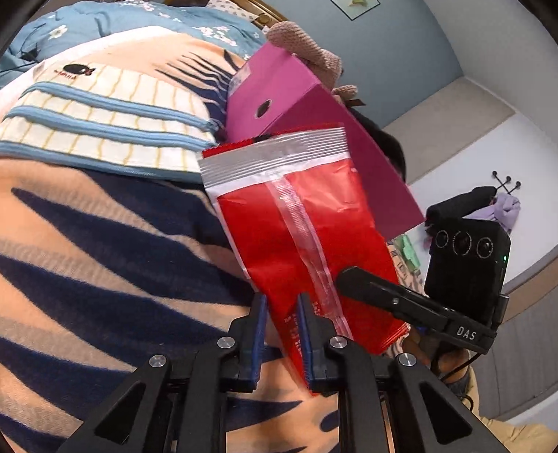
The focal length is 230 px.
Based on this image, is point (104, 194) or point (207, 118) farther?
point (207, 118)

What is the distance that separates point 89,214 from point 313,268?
4.99 inches

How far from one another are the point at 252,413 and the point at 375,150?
21.3 cm

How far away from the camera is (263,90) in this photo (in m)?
0.183

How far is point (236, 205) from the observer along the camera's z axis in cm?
11.6

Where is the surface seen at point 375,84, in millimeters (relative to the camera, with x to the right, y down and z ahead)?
(964, -1465, 1817)

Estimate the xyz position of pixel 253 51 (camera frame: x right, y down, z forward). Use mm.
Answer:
(-164, -1125, 1114)

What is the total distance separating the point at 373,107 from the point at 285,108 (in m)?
2.443

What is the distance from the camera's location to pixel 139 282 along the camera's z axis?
0.094m

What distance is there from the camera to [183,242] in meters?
0.124

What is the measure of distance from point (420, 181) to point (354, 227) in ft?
6.496

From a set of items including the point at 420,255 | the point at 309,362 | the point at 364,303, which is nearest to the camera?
the point at 309,362

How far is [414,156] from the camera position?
5.856 feet

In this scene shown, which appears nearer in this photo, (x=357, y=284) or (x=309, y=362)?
(x=309, y=362)

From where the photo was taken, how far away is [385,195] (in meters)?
0.235

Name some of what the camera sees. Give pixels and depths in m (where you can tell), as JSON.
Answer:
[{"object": "red snack bag", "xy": [304, 234], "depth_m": 0.119}, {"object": "pink knitted plush", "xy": [307, 47]}, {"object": "magenta box container", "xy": [282, 94], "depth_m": 0.153}]

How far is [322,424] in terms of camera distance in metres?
0.112

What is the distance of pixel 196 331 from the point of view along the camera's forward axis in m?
0.101
